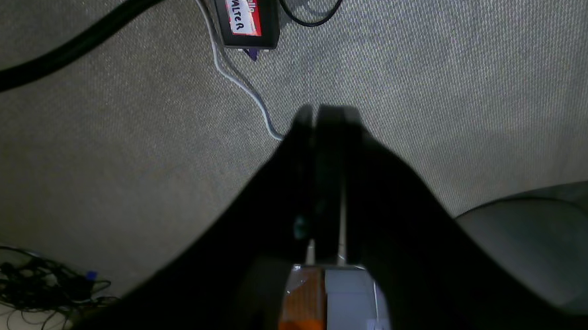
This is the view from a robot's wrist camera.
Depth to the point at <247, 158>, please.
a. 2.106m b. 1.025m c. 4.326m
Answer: b
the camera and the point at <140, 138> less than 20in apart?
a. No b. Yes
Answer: a
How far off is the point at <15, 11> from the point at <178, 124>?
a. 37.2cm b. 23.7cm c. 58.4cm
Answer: a
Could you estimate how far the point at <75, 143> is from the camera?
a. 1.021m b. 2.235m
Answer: a
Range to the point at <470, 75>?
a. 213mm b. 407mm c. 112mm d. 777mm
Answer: d
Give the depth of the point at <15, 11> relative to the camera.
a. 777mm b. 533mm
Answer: a
